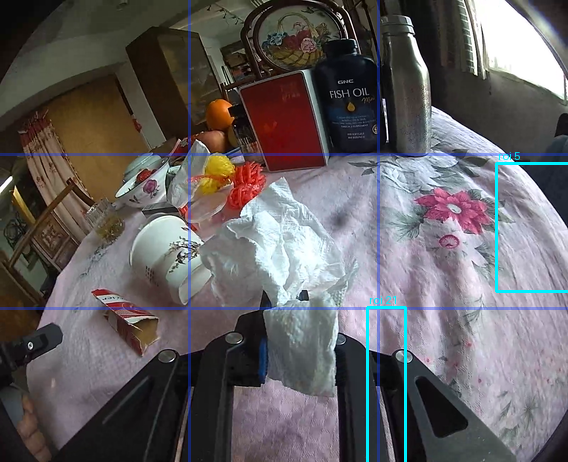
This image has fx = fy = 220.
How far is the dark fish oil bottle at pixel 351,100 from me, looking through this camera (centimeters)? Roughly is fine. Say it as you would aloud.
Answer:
Twenty-four centimetres
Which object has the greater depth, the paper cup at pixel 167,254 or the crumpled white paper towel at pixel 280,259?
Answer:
The paper cup
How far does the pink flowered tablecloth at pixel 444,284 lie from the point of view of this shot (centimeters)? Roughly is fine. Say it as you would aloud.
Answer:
Twelve centimetres
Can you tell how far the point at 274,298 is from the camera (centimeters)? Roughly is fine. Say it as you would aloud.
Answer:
Ten centimetres
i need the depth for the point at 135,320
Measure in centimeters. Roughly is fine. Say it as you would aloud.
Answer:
Fifteen centimetres
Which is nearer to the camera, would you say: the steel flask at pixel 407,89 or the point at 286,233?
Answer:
The point at 286,233
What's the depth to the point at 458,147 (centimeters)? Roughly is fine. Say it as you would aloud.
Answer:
Twenty-four centimetres
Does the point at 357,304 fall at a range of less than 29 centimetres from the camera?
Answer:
Yes
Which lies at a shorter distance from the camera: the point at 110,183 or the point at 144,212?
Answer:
The point at 144,212
